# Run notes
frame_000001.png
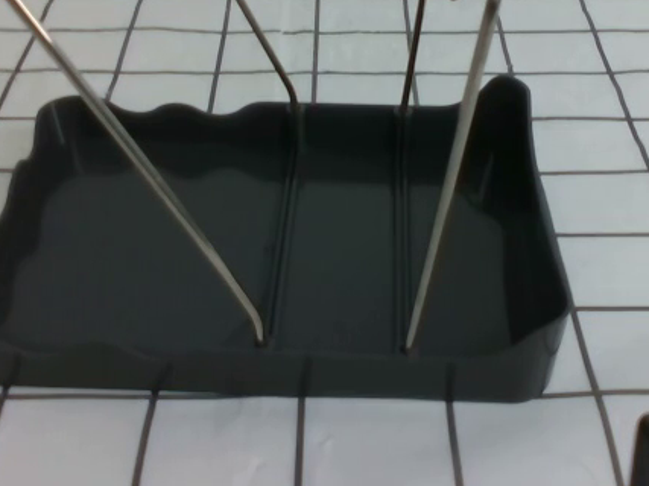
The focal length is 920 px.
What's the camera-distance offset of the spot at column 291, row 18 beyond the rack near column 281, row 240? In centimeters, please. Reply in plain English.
Estimated 12.5 centimetres.
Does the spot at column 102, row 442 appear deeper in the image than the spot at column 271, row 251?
no
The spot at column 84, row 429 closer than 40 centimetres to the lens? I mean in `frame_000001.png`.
yes
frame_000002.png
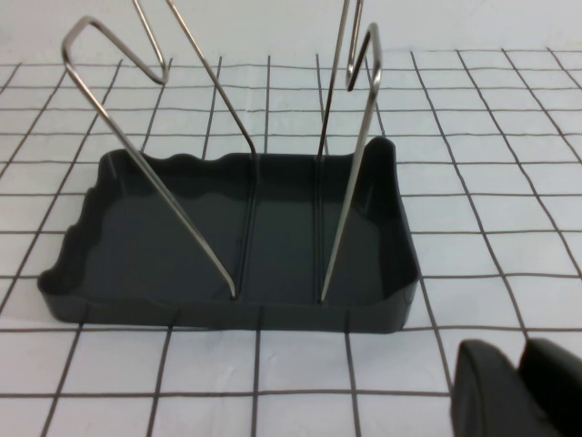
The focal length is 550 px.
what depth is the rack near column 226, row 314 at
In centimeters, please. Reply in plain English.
It's roughly 29.8 centimetres from the lens.
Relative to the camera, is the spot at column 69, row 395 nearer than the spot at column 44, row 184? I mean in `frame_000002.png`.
yes
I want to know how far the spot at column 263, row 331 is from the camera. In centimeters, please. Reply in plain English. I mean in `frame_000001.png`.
Its depth is about 32.5 centimetres.
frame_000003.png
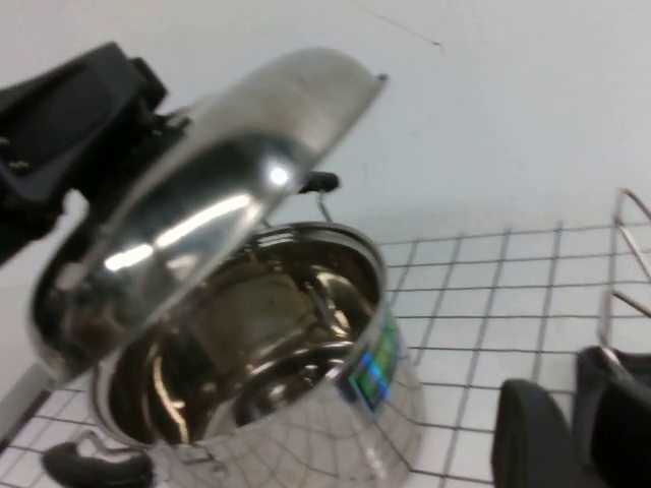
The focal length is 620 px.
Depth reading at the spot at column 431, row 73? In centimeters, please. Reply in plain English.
The depth is 52.7 centimetres.
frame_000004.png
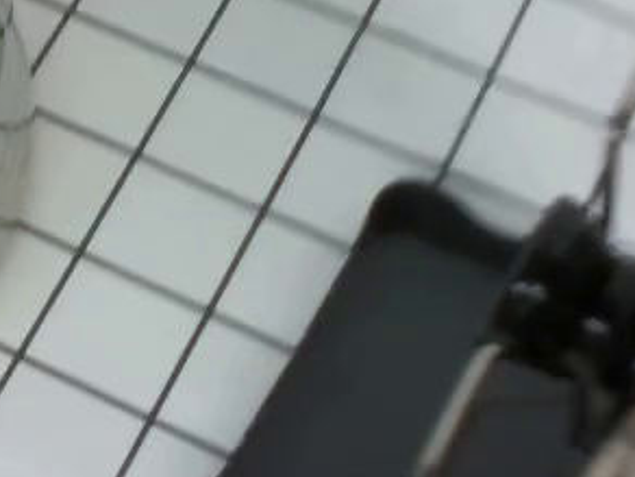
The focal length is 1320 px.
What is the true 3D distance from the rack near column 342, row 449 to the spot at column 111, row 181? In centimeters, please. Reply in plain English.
Around 12.0 centimetres.
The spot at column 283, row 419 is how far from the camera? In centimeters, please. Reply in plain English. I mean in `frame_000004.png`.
The camera is 40.8 centimetres from the spot at column 283, row 419.
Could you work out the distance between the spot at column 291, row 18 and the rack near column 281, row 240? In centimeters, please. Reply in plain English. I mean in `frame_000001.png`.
Close to 17.2 centimetres.
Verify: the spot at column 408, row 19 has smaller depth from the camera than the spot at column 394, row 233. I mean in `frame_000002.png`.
no
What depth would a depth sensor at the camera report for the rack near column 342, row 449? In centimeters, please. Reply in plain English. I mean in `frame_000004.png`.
40.8 centimetres, roughly.
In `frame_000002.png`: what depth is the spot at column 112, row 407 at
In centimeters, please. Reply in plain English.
The spot at column 112, row 407 sits about 27.3 centimetres away.
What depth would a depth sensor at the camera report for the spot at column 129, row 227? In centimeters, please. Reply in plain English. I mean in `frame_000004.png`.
The camera is 43.7 centimetres from the spot at column 129, row 227.
